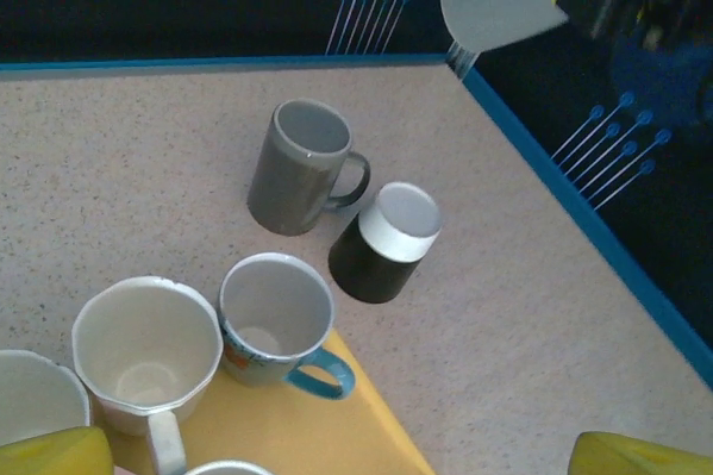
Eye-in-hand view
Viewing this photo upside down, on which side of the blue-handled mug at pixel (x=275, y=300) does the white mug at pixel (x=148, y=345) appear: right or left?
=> right
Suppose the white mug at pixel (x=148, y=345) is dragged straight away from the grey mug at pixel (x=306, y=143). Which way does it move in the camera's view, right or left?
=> left
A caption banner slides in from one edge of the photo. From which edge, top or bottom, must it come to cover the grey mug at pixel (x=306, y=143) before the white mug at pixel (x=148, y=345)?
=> top
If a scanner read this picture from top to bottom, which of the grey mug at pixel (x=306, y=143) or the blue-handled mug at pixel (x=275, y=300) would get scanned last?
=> the blue-handled mug
